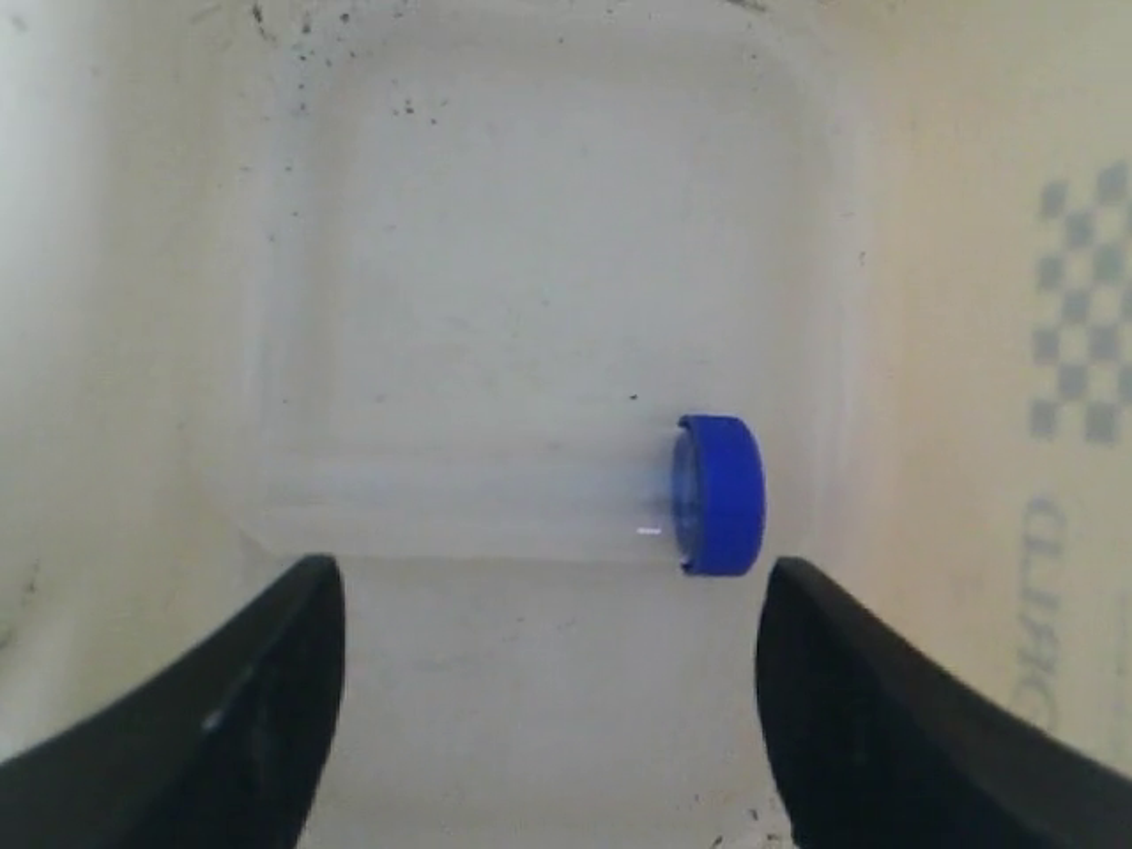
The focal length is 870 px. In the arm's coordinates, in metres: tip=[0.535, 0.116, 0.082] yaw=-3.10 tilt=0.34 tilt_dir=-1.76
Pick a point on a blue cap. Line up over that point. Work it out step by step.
Blue cap: at (717, 464)
Where the gripper would land: (527, 520)
Offset right in the picture ≈ 0.039 m
Offset up in the picture ≈ 0.015 m
Picture right, in the arm's axes = (cos(yaw), sin(yaw)) = (cos(-3.10), sin(-3.10)) = (-0.999, -0.042)
Picture up, in the arm's axes = (-sin(yaw), cos(yaw)) = (0.042, -0.999)
Move = offset right × picture right + offset up × picture up = 0.039 × (-0.999, -0.042) + 0.015 × (0.042, -0.999) = (-0.038, -0.017) m
Target = tip + move = (0.535, 0.116) + (-0.038, -0.017) = (0.497, 0.099) m
Distance to move = √((-0.038)² + (-0.017)²) = 0.042 m
Lined up already (within 0.02 m)? 0.042 ≥ 0.02, so no
